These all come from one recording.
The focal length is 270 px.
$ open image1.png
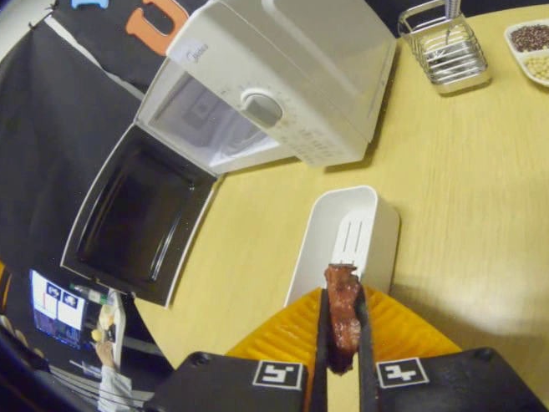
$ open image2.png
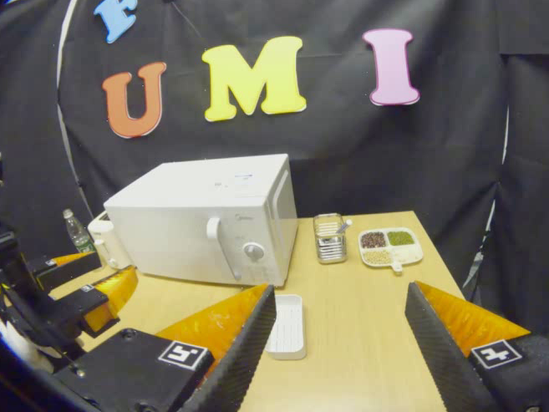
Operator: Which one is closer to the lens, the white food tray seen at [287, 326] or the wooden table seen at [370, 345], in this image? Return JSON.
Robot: {"value": "wooden table"}
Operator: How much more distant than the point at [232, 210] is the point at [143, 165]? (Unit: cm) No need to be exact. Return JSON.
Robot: {"value_cm": 53}
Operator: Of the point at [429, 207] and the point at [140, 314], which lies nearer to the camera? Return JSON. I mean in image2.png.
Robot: {"value": "point at [140, 314]"}
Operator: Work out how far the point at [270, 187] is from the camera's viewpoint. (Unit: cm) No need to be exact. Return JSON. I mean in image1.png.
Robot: {"value_cm": 43}
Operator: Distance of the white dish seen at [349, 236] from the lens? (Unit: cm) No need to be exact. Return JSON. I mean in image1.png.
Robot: {"value_cm": 24}
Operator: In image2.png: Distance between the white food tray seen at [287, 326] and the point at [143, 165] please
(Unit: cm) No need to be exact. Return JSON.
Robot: {"value_cm": 91}
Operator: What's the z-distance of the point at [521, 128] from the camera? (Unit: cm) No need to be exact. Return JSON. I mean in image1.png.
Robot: {"value_cm": 15}
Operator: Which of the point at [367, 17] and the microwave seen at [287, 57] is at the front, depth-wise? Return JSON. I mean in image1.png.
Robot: {"value": "microwave seen at [287, 57]"}
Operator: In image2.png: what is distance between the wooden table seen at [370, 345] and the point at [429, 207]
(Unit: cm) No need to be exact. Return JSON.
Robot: {"value_cm": 74}
